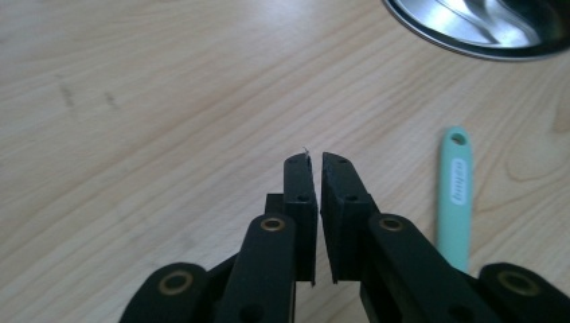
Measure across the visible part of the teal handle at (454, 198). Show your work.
Real size ~ 1.4 cm
Opposite edges: (438, 198), (470, 199)
Apparent size = sqrt((470 - 438)**2 + (199 - 198)**2) = 32 px
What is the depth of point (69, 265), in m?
0.130
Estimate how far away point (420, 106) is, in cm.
16.5
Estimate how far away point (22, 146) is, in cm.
15.8
